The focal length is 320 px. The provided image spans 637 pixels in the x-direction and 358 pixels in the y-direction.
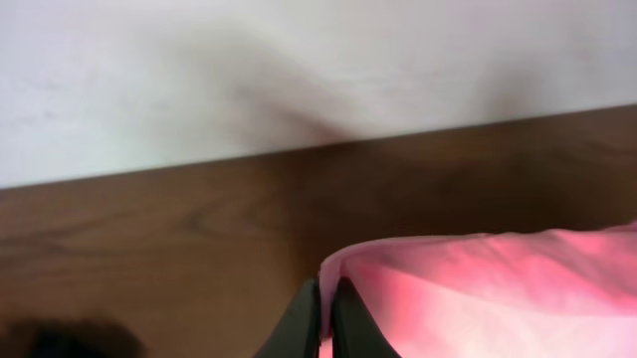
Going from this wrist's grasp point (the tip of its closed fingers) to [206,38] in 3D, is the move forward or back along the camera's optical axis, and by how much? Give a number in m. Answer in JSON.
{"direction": "forward", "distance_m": 0.222}

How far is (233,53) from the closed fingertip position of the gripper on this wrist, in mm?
308

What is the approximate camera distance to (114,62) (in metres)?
0.322

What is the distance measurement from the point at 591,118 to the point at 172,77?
69.9 centimetres

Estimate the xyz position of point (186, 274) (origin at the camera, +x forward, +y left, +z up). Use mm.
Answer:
(439, 184, -130)

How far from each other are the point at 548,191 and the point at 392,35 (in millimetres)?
374

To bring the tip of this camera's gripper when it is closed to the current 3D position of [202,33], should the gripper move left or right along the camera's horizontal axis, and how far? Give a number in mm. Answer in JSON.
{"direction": "left", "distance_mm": 115}

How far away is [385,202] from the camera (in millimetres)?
498

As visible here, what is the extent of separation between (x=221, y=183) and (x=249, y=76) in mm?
196

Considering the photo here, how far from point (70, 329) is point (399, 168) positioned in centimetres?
50.6

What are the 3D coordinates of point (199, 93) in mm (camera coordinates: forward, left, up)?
(380, 143, 101)

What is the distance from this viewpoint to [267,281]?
17.29 inches

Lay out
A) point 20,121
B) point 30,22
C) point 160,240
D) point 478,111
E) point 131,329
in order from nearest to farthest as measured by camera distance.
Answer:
point 30,22 < point 20,121 < point 131,329 < point 160,240 < point 478,111

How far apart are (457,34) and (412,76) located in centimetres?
7.0

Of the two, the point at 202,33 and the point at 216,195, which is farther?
the point at 216,195

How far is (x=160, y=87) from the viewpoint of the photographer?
14.17 inches

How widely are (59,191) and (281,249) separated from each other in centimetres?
35.4

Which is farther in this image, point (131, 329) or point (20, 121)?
point (131, 329)

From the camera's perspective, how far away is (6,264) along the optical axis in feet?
1.437

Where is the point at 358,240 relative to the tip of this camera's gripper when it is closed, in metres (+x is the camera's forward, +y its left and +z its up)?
(0.374, -0.055, -0.054)

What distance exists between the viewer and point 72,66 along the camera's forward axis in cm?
31.6

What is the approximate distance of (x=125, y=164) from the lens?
0.472 meters

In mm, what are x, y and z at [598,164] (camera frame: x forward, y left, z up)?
(542, -470, 25)

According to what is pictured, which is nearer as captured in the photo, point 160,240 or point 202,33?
point 202,33

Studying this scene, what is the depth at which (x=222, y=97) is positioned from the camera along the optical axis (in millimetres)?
393

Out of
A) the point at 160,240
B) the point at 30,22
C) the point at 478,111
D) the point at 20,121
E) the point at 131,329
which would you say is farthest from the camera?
the point at 478,111

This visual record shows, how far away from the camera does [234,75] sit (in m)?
0.365
